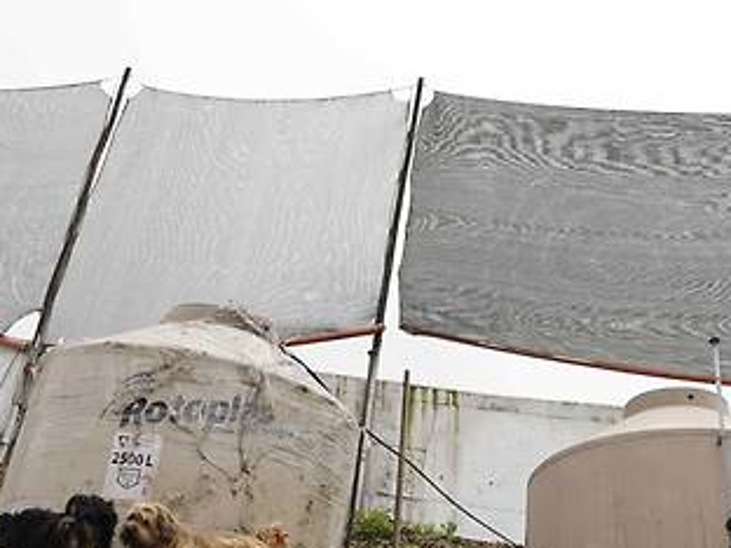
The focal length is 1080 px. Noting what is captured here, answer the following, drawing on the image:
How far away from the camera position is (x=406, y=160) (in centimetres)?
1184

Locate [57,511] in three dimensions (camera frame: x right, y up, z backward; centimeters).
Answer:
(-181, -141, -653)

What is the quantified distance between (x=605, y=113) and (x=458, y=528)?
501cm

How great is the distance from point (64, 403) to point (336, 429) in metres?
1.76

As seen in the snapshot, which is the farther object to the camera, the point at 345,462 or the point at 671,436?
the point at 345,462

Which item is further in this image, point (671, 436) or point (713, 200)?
point (713, 200)

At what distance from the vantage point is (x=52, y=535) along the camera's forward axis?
6.27m

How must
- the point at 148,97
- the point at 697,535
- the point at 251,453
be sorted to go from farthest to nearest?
the point at 148,97
the point at 251,453
the point at 697,535

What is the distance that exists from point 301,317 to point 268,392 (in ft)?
12.3

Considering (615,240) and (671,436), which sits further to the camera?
(615,240)

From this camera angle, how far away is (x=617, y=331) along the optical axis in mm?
10397

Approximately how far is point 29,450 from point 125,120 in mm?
6524

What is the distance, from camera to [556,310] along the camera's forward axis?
10577mm

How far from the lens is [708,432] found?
19.3ft

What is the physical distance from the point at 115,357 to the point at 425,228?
15.6ft

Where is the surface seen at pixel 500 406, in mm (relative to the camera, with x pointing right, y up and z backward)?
(1582, -1555, -12568)

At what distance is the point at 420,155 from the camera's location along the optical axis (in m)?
11.8

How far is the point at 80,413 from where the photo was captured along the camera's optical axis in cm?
691

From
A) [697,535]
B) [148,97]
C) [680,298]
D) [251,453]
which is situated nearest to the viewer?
[697,535]

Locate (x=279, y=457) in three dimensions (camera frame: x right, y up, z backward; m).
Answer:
(-0.55, -1.18, -6.97)

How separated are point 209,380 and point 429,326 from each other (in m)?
3.99

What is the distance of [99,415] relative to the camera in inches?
270

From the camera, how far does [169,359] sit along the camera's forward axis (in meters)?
7.06
